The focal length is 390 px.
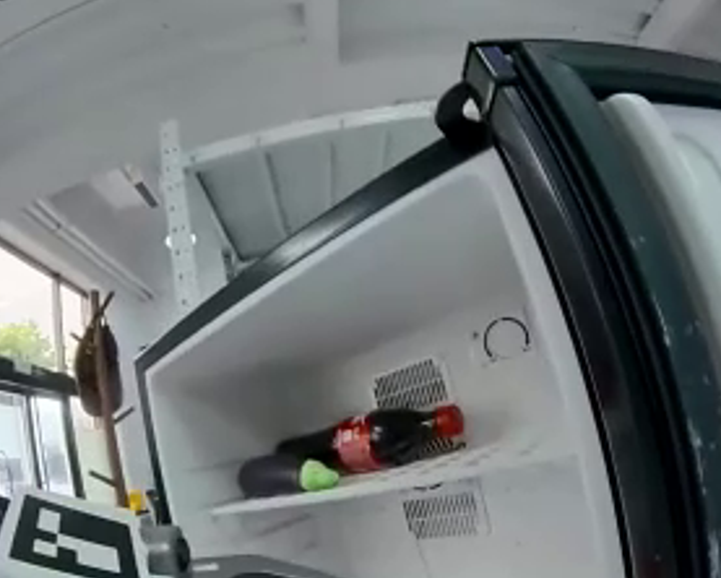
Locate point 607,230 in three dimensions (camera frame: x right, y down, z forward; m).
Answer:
(0.085, -0.024, 0.129)

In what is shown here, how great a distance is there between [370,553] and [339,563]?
0.182 feet

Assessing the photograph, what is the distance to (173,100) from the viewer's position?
1.718 metres

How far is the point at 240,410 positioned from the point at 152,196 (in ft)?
17.993

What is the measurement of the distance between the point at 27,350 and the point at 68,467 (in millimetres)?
1640

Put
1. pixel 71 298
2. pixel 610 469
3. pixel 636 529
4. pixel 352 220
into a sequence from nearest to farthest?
pixel 636 529 < pixel 610 469 < pixel 352 220 < pixel 71 298

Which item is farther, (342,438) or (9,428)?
(9,428)

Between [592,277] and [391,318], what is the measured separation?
27.1 centimetres

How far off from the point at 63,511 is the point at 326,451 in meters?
0.294

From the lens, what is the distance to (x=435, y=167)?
222mm

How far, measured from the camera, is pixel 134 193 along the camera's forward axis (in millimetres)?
4844

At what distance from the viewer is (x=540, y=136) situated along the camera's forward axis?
0.149m

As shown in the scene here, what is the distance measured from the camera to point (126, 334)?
6273 mm

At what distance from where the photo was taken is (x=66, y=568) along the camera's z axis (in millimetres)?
93

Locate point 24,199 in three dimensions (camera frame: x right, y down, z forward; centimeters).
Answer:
(-161.7, -53.8, 161.3)

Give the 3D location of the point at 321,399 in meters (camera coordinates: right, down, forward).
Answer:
(-0.050, 0.140, 0.487)

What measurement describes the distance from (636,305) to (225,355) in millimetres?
345

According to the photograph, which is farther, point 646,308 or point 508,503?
point 508,503

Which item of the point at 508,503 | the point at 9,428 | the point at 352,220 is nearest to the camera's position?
the point at 352,220

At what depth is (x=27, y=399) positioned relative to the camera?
375.8cm

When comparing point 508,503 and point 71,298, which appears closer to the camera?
point 508,503

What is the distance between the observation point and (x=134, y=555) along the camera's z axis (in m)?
0.123

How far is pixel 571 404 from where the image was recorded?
0.164 m
